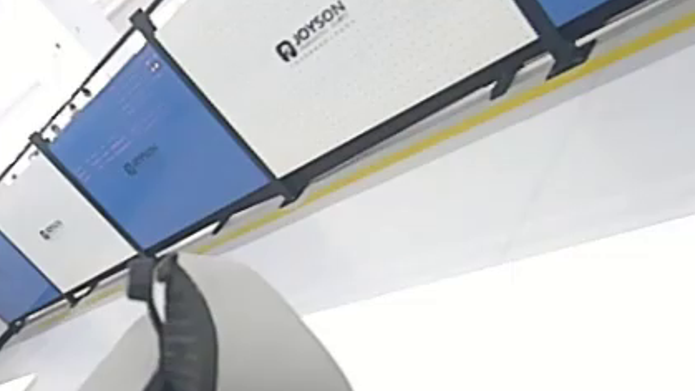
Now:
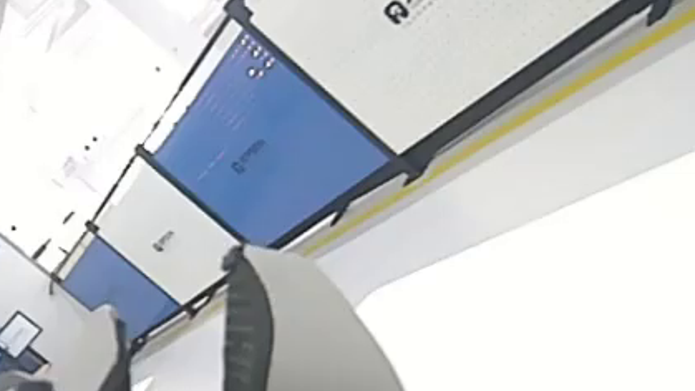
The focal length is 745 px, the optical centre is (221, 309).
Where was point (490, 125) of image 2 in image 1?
[360, 156]
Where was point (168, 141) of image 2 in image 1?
[64, 134]
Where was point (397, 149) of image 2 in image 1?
[277, 174]
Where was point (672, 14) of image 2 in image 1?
[509, 93]
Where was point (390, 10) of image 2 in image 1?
[281, 48]
